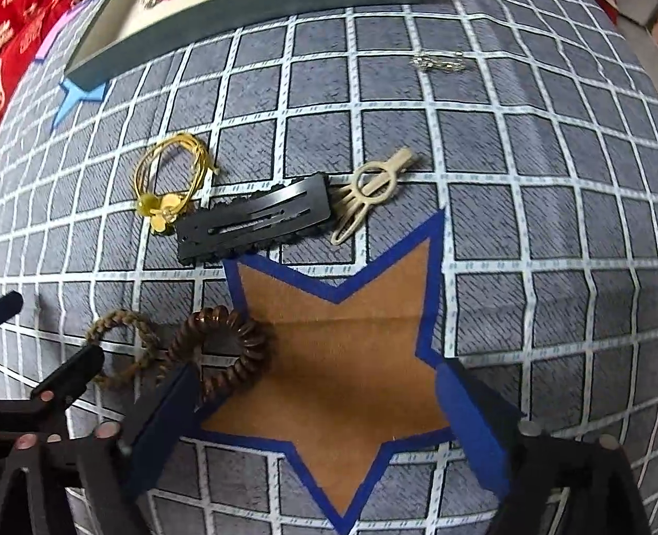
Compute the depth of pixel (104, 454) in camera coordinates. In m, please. Approximately 0.06 metres
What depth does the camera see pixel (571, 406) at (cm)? Approximately 11 centimetres
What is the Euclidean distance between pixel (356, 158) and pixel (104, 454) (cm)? Approximately 15 centimetres
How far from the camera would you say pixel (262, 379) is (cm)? Approximately 14 centimetres
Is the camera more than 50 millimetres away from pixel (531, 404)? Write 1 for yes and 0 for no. 1
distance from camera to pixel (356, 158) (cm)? Approximately 15 centimetres
